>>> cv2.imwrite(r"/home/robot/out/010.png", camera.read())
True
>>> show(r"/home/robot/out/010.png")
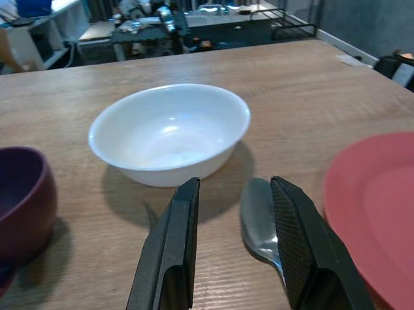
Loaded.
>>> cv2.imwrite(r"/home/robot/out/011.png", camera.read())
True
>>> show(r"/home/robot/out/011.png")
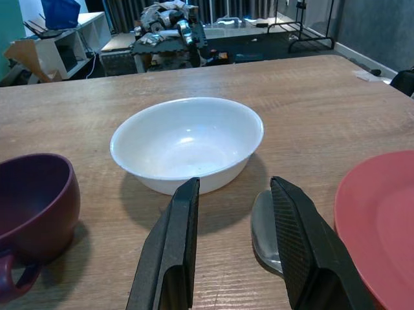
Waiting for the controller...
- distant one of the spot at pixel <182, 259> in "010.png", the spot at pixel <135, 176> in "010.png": the spot at pixel <135, 176> in "010.png"
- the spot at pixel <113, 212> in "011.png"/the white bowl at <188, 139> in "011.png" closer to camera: the spot at pixel <113, 212> in "011.png"
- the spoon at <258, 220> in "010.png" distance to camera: 190 millimetres
